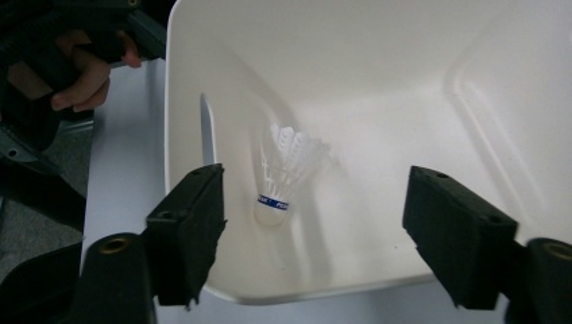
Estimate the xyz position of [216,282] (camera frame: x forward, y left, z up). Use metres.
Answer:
(0.090, 0.021, -0.037)

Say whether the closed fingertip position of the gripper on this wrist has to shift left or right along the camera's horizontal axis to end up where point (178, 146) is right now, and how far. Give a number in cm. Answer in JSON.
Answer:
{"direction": "left", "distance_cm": 5.6}

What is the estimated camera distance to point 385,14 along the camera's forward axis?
22.9 centimetres

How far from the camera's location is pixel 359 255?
9.24 inches

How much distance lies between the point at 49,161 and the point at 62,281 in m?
0.39

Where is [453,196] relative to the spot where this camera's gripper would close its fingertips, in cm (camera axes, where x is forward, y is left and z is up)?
(-3.6, -3.5, -0.3)

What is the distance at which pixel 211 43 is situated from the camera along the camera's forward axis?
0.644 ft

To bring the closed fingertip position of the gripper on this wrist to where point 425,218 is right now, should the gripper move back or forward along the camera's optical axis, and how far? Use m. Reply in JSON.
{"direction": "back", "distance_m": 0.024}

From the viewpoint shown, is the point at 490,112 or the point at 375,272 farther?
the point at 490,112

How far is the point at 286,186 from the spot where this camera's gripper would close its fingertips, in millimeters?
147

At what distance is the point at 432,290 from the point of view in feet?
0.73

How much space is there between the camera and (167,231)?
0.07 metres

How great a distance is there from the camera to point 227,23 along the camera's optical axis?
0.20m

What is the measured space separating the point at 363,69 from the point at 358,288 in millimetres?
220

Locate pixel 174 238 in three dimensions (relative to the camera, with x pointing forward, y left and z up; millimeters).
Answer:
(66, 25, -17)

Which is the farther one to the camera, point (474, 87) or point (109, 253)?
point (474, 87)

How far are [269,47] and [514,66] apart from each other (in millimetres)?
205

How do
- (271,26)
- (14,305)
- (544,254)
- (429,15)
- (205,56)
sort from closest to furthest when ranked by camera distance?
1. (544,254)
2. (205,56)
3. (271,26)
4. (429,15)
5. (14,305)

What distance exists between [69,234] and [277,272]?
1121mm

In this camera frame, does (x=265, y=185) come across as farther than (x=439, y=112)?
No

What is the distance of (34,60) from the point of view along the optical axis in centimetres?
20.5

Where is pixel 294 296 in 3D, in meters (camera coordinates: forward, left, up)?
(0.097, -0.003, -0.045)

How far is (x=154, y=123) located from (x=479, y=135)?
32.4 cm

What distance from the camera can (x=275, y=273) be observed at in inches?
9.27

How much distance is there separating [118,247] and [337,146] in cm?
23.3

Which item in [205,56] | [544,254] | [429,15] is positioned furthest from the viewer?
[429,15]

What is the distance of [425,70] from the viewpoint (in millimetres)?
284
